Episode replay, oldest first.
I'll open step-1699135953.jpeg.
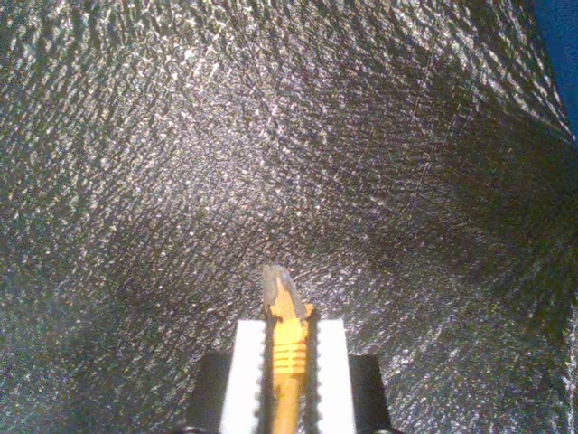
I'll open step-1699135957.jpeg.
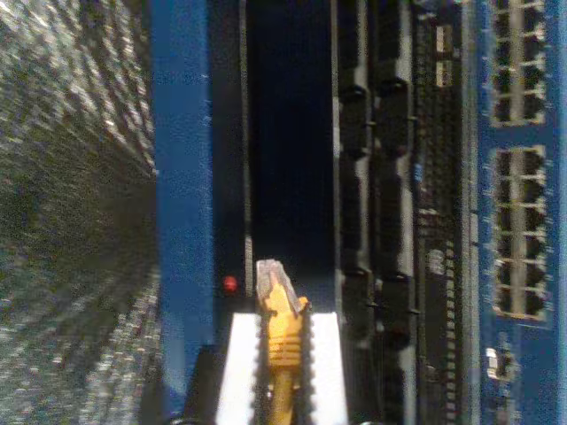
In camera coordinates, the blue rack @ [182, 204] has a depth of 43 cm.
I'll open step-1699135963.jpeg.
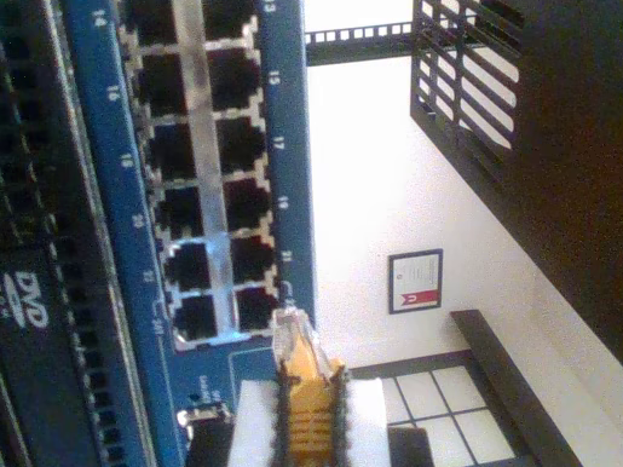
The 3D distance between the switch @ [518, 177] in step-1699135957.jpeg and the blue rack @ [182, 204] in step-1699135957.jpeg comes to 25 cm.
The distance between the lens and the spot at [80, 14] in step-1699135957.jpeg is 32 cm.
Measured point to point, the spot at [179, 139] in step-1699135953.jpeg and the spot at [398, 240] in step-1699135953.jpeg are 15 cm apart.
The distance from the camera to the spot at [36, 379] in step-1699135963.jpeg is 16 cm.
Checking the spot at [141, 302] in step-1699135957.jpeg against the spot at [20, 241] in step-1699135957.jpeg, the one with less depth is the spot at [20, 241] in step-1699135957.jpeg.
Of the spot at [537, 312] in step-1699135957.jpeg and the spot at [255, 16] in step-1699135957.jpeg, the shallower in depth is the spot at [537, 312] in step-1699135957.jpeg.
